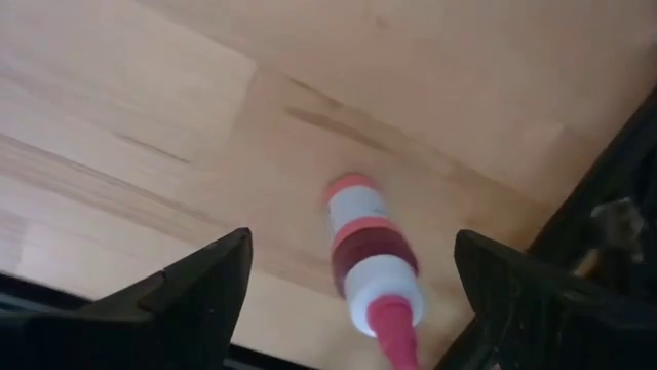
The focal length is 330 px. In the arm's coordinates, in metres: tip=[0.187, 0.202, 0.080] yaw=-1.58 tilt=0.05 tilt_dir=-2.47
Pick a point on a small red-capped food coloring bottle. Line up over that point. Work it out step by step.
Small red-capped food coloring bottle: pixel (373, 257)
Spot straight below the gripper: (342, 156)
Error right in the image ≈ 0.006 m
Error up in the image ≈ -0.013 m
Image right, in the arm's axes = (cos(yaw), sin(yaw)) = (cos(-1.58), sin(-1.58)) = (-0.009, -1.000)
Image up, in the arm's axes = (-sin(yaw), cos(yaw)) = (1.000, -0.009)
Move = error right × image right + error up × image up = 0.006 × (-0.009, -1.000) + (-0.013) × (1.000, -0.009) = (-0.013, -0.006) m
Goal = tip + move = (0.187, 0.202) + (-0.013, -0.006) = (0.174, 0.196) m
Length of the move = √((-0.013)² + (-0.006)²) = 0.014 m
Lined up already (within 0.02 m)? 0.014 < 0.02, so yes
